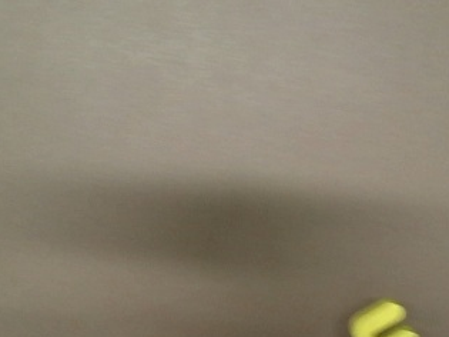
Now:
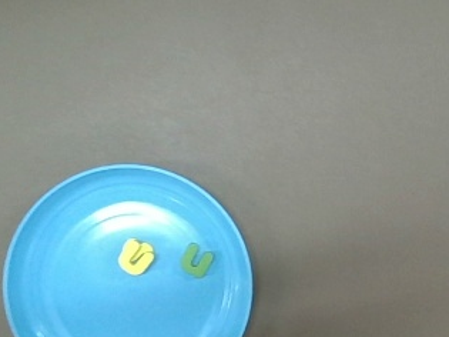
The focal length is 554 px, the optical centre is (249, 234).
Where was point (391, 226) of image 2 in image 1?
[139, 277]
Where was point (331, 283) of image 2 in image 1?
out of view
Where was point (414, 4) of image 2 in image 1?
out of view
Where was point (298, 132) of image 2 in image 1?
[18, 18]
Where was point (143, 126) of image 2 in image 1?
out of view
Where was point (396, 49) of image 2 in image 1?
out of view
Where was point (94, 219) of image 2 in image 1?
out of view
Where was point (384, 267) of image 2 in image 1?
out of view
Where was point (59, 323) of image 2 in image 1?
out of view
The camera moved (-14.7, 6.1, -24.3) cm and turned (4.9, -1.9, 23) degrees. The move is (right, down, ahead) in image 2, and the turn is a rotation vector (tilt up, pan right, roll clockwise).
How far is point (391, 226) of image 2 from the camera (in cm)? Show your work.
Same point in image 1: (139, 277)
Lens distortion: small
With the camera's turn undone = (139, 277) rotated by (-4.9, 1.9, -23) degrees = (191, 360)
Shift in x = 191 - 391 = -200 px
Pixels from centre = 191 - 249 = -58 px
Depth = (focal length * move right - pixels from centre * move ahead) / shift = (554 * (-14.7) - (-58) * (-24.3)) / (-200) = (-8143.8 - 1409.4) / (-200) = -9553.2 / (-200) = 47.8 cm
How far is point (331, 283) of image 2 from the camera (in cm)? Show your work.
Same point in image 1: out of view, so can't triangulate
Depth by eye: about 47.8 cm
